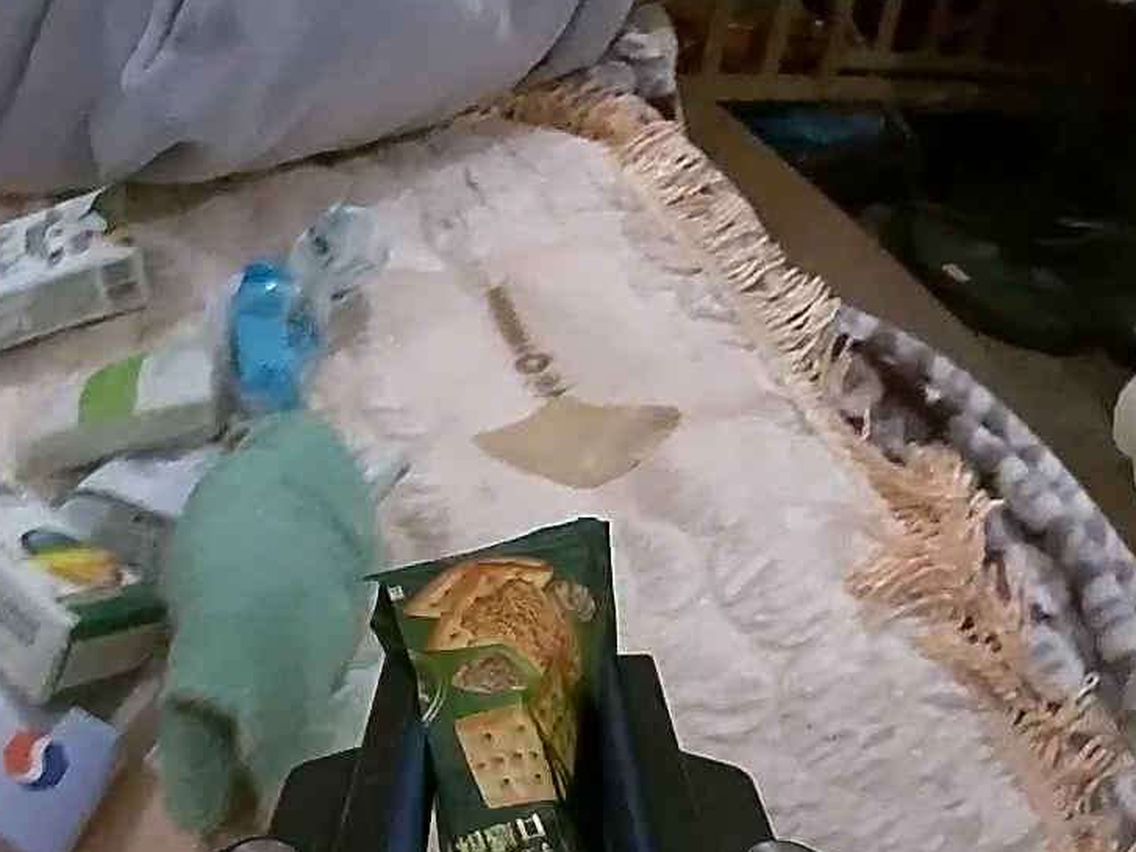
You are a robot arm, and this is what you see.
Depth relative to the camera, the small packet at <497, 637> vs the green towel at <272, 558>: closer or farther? closer
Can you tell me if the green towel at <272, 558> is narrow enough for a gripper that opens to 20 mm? No
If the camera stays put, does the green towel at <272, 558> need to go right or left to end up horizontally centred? right
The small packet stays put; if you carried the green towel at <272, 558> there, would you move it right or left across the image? right
